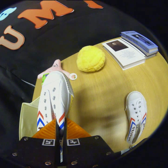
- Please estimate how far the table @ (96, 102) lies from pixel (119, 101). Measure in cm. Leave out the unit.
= 10.1
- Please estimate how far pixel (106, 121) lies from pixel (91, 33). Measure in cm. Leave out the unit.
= 67.9
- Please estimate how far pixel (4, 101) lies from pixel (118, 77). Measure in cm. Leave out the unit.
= 103.8
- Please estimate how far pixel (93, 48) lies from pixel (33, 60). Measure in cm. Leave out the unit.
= 65.7
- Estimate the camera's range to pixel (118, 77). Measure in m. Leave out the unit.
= 0.346
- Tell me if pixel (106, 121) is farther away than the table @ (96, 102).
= No.
